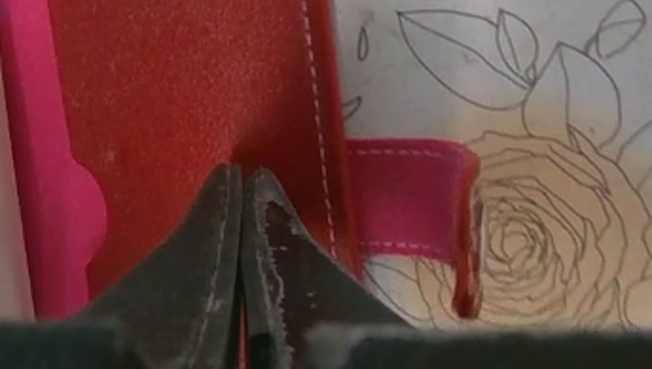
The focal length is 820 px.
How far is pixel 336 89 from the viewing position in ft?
0.490

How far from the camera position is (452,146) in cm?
14.6

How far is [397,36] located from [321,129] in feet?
0.071

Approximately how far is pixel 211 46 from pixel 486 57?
0.166 feet

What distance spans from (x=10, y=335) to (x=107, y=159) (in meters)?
0.135

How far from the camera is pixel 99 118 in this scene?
164 millimetres

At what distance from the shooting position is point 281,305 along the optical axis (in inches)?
3.42

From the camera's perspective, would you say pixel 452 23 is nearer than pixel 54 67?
Yes

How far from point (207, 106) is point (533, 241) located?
0.208ft

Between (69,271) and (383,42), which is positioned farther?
(69,271)

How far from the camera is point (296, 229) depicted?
112mm

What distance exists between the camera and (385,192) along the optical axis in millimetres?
151

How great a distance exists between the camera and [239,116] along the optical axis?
154mm

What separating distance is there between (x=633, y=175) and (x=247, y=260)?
0.070 m

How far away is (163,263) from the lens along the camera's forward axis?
0.322 feet

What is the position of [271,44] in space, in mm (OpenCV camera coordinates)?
(-10, -26, 150)

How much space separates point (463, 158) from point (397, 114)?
14 mm

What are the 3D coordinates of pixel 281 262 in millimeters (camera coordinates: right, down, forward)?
(-6, 9, 100)

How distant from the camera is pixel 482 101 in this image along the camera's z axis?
0.143 metres

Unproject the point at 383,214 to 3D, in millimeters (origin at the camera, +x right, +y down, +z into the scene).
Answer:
(10, 5, 152)
